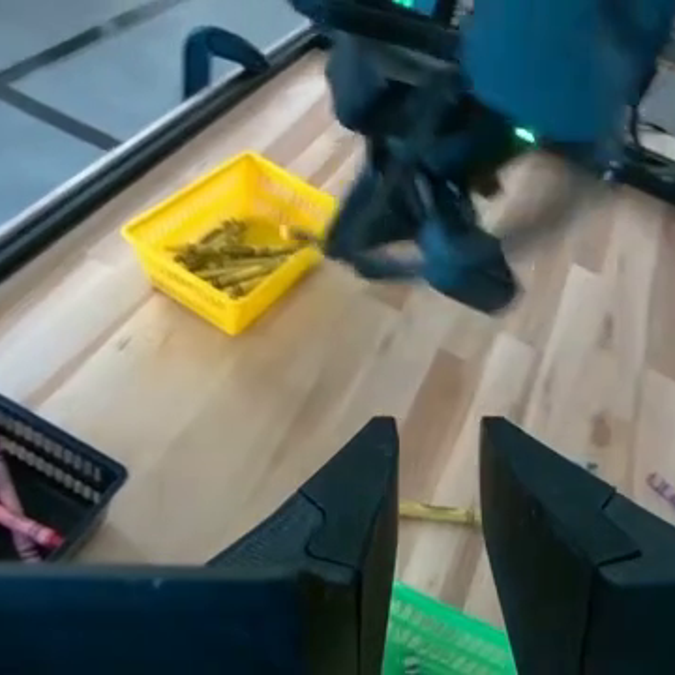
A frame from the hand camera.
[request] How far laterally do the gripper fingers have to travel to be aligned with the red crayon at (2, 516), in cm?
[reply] Left: 22.6 cm.
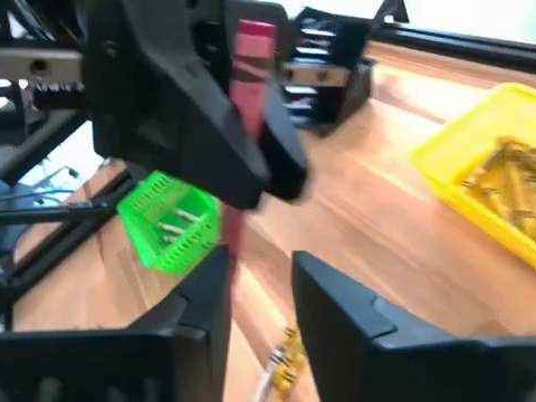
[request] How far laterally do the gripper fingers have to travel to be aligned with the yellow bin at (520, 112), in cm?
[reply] Right: 24.2 cm.
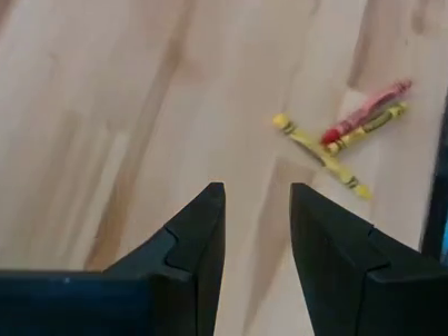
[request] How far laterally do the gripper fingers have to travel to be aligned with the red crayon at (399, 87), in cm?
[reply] Right: 12.3 cm.
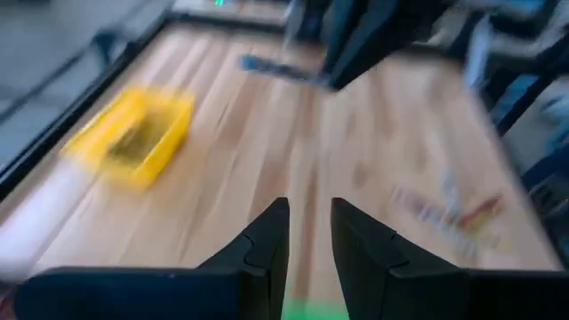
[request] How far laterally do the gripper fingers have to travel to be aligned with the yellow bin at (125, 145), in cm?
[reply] Left: 25.3 cm.
